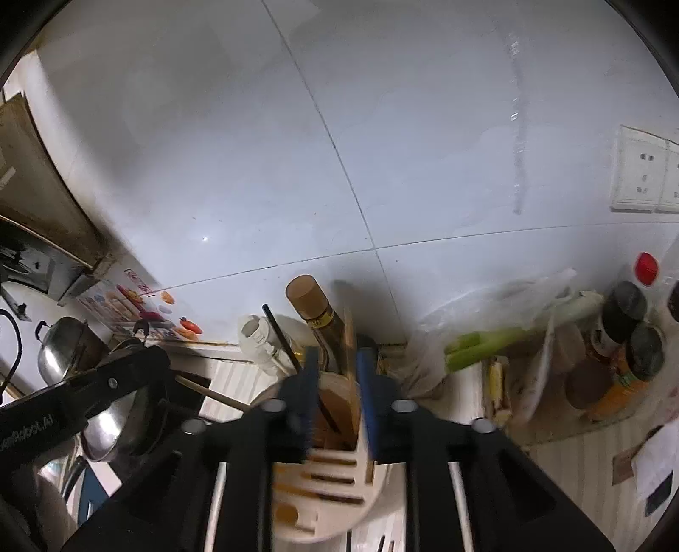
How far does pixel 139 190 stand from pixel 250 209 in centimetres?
16.5

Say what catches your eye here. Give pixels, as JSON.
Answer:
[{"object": "tan chopstick", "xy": [211, 393]}]

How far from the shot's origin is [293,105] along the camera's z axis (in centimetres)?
16.3

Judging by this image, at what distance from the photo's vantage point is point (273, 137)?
0.610ft

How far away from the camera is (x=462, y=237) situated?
0.223 meters

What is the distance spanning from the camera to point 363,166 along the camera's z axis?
0.195 meters

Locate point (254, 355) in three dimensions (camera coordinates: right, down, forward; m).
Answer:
(-0.110, 0.089, 0.321)

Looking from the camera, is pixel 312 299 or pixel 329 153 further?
pixel 312 299

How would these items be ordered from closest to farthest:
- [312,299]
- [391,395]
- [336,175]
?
[391,395]
[336,175]
[312,299]

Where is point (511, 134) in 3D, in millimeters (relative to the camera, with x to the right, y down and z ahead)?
(129, -114, 142)

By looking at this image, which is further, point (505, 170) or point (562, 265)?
point (562, 265)

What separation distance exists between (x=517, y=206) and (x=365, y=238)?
0.487ft

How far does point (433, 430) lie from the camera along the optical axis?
0.067 meters

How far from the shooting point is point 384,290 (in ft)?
0.980

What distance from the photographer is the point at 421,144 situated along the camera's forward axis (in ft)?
0.558

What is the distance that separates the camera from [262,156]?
0.200m

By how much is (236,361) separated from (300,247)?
1.250ft

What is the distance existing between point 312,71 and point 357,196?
0.371 ft
